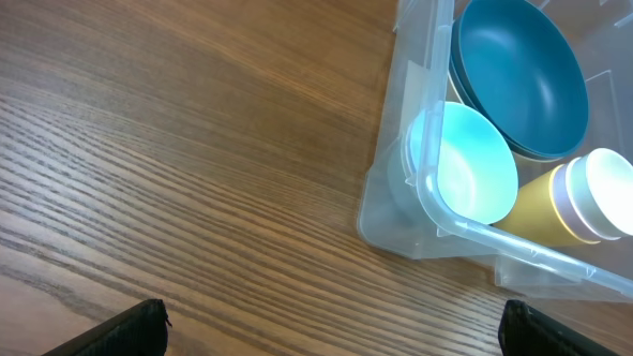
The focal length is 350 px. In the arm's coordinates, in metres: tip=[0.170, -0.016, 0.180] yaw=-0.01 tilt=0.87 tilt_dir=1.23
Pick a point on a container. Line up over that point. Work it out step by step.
Container: pixel (393, 225)
Where the gripper would land: (240, 319)
Offset right in the picture ~ 0.101 m
Offset up in the picture ~ 0.070 m
Picture right, in the arm's axes = (cos(yaw), sin(yaw)) = (cos(-0.01), sin(-0.01)) = (1.000, -0.010)
Picture up, in the arm's axes = (-sin(yaw), cos(yaw)) = (0.010, 1.000)
Move = offset right * picture right + offset up * picture up = 0.101 * (1.000, -0.010) + 0.070 * (0.010, 1.000) = (0.102, 0.069) m
Goal = tip + move = (0.170, -0.016) + (0.102, 0.069) = (0.272, 0.053) m
Distance to move = sqrt(0.102**2 + 0.069**2) = 0.123 m
Already lined up (within 0.02 m)? 0.123 >= 0.02, so no
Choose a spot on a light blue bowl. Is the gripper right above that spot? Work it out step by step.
Light blue bowl: pixel (477, 165)
Where the gripper would land: (240, 319)
Offset right in the picture ~ 0.216 m
Offset up in the picture ~ 0.151 m
Picture right, in the arm's axes = (cos(yaw), sin(yaw)) = (cos(-0.01), sin(-0.01)) = (1.000, -0.010)
Picture up, in the arm's axes = (-sin(yaw), cos(yaw)) = (0.010, 1.000)
Move = offset right * picture right + offset up * picture up = 0.216 * (1.000, -0.010) + 0.151 * (0.010, 1.000) = (0.218, 0.149) m
Goal = tip + move = (0.170, -0.016) + (0.218, 0.149) = (0.388, 0.133) m
Distance to move = sqrt(0.218**2 + 0.149**2) = 0.264 m
Lined up (within 0.02 m)? 0.264 >= 0.02, so no
